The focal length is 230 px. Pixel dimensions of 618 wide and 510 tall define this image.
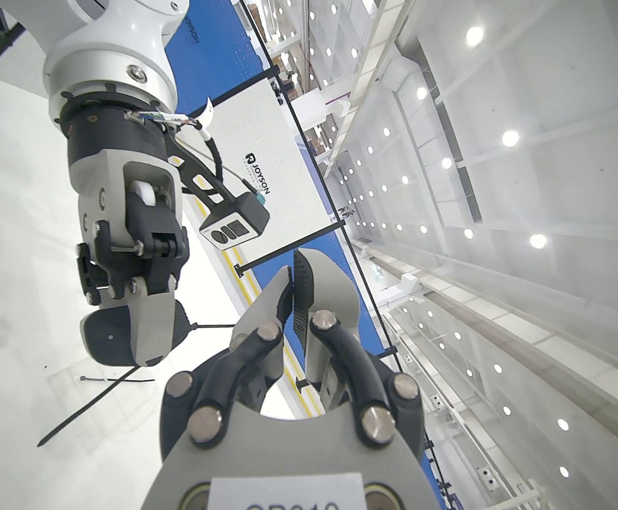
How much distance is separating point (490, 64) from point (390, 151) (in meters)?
2.012

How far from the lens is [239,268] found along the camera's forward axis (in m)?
1.386

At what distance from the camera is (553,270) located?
2333 millimetres

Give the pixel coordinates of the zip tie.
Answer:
(85, 408)

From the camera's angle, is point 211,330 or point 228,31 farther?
point 228,31

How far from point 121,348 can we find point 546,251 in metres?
3.420

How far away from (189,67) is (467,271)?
4.112 m

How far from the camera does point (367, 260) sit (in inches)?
205.28

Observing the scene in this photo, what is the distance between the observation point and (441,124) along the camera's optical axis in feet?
9.340

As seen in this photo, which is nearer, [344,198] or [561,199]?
[561,199]

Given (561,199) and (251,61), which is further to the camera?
(561,199)

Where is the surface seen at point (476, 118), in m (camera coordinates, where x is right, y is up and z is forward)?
(1.817, 1.293, 2.399)

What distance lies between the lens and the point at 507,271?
9.522 feet

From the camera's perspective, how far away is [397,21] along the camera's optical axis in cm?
236.2

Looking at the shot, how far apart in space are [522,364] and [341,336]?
14.472 ft

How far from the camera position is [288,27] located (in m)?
3.696

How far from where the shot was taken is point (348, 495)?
0.043 metres

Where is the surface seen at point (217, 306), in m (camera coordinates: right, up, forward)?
(-0.215, -0.162, 0.591)
